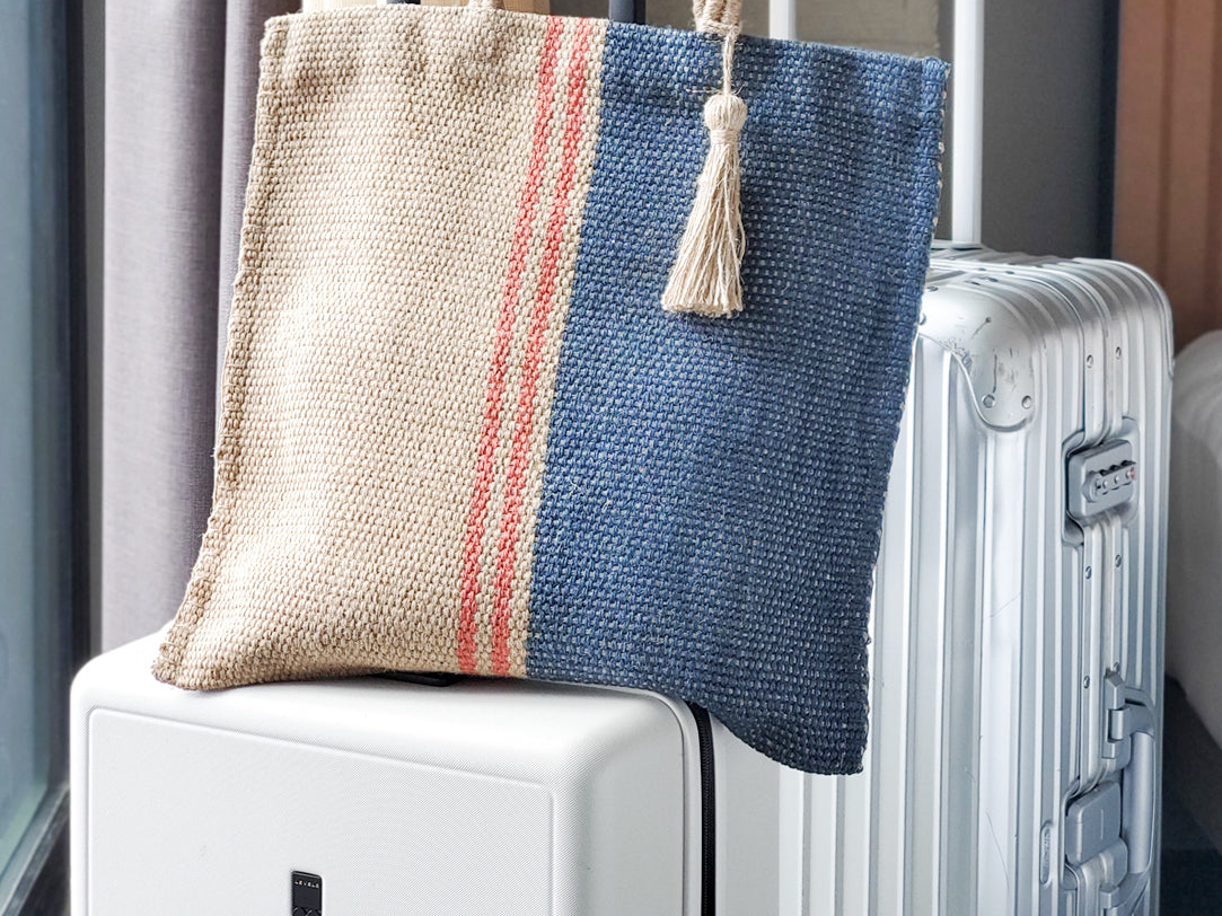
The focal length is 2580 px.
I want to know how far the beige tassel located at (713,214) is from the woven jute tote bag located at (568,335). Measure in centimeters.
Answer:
Straight line: 10.8 cm.
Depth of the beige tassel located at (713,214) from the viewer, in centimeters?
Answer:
That's 137.1 cm.
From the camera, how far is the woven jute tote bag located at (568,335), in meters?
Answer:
About 1.405 m from the camera.
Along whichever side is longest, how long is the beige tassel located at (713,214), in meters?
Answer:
I'd guess 0.149 m.
